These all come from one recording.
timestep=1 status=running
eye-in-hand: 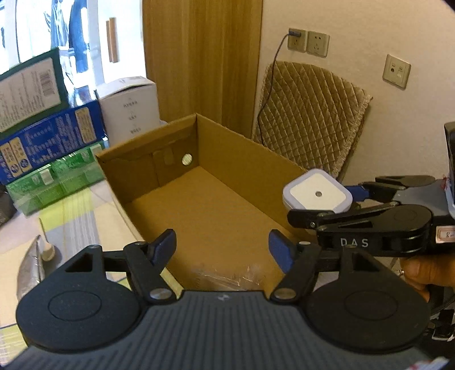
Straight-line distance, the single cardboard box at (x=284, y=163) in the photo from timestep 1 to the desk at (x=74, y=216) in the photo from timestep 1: 41.0 cm.
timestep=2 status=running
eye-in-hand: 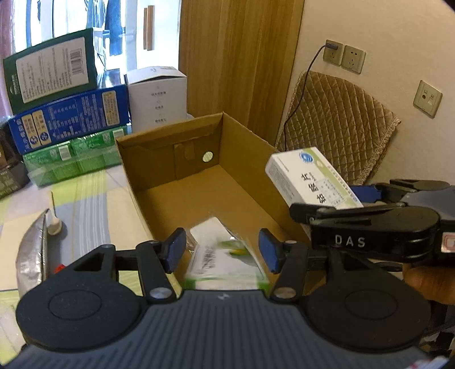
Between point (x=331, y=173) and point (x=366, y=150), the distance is 48.0 cm.
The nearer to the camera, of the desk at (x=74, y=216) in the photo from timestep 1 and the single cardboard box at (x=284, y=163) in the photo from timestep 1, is the single cardboard box.
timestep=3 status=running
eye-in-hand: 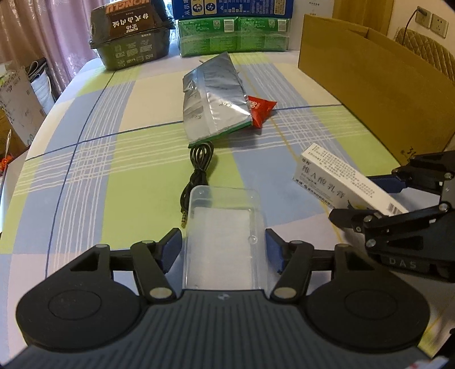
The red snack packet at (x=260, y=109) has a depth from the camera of 26.5 cm.
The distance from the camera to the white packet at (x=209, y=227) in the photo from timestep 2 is 31.2 cm.
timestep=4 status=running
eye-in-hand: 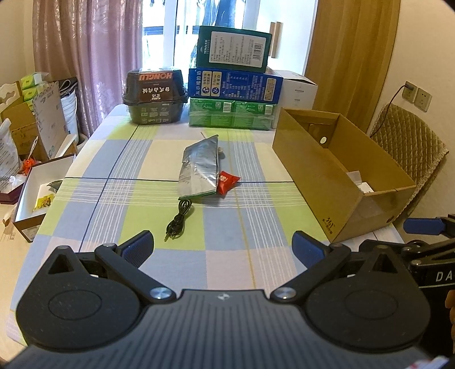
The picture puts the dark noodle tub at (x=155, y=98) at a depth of 56.5 cm.
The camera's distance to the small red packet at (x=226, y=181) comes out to 44.2 cm.
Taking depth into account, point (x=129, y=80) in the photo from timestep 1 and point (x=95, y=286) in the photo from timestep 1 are 51.1 cm apart.
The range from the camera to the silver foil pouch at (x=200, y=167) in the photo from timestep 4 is 42.4 cm.
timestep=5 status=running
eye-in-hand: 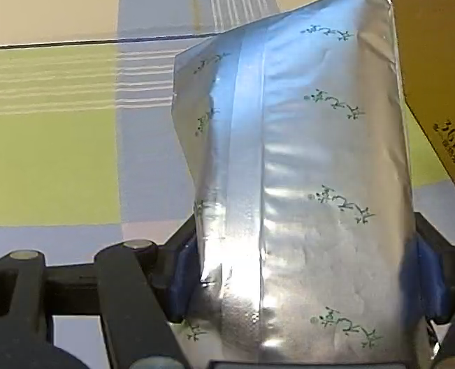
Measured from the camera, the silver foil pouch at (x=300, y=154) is 12.8 cm away.
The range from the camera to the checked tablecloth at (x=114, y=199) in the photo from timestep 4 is 39.1 cm.
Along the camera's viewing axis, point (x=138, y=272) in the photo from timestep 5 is 9.7 cm out.
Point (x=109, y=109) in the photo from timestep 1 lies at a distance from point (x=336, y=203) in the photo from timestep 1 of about 43.5 cm.
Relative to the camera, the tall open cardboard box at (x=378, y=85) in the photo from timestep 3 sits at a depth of 21.7 cm.
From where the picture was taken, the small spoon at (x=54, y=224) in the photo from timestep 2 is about 30.0 cm away.
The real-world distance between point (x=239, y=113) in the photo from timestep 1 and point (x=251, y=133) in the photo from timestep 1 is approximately 15.1 cm.
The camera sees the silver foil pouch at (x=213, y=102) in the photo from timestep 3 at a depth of 23.7 cm.
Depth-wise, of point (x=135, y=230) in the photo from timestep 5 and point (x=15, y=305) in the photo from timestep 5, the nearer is point (x=15, y=305) in the photo from timestep 5.
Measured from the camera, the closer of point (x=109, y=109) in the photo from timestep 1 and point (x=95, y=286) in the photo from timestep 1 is point (x=95, y=286) in the photo from timestep 1.
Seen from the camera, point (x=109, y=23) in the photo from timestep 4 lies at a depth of 102.5 cm.
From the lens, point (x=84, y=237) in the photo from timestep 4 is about 31.0 cm away.
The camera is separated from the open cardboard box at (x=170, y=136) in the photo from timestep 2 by 36.1 cm.
